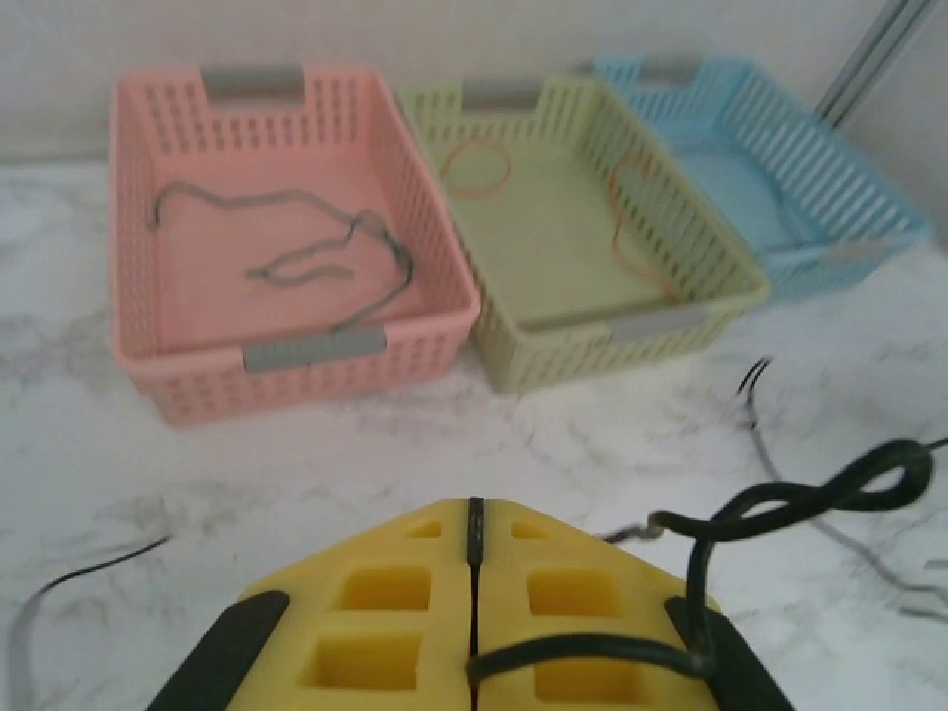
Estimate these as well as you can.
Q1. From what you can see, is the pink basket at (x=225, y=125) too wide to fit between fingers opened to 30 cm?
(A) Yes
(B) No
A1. B

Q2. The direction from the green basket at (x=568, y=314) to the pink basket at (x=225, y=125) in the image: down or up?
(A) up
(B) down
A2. A

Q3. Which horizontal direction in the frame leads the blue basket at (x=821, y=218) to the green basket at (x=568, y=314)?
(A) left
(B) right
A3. A

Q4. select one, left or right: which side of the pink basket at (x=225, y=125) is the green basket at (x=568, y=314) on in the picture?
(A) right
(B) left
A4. A

